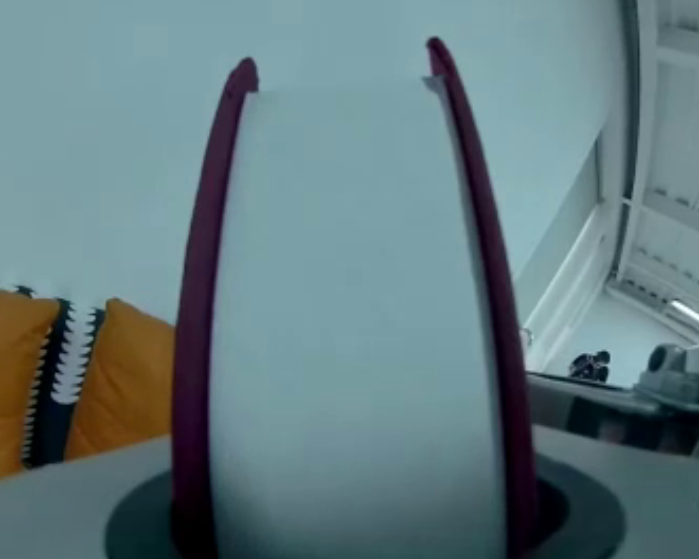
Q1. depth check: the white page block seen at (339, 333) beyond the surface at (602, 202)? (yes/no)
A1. No

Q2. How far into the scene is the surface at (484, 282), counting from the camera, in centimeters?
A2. Around 6.8 cm

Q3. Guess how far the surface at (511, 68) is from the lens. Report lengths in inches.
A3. Around 30.1 in

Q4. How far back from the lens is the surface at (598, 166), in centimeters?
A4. Around 214.3 cm

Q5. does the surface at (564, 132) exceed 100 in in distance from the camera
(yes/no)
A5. No

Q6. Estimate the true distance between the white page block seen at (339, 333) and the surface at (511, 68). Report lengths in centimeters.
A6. Around 106.2 cm

